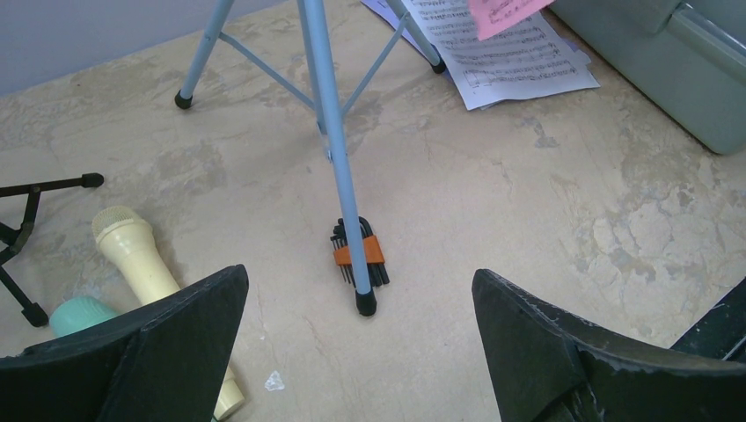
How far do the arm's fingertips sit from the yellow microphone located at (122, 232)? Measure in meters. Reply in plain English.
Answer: Distance from the fingertips to the yellow microphone located at (122, 232): 0.318 m.
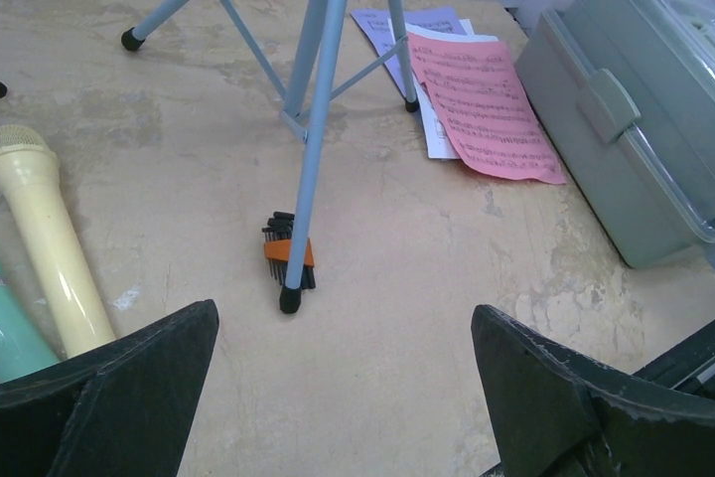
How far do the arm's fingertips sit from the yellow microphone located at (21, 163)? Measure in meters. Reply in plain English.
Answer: Distance from the fingertips to the yellow microphone located at (21, 163): 0.334 m.
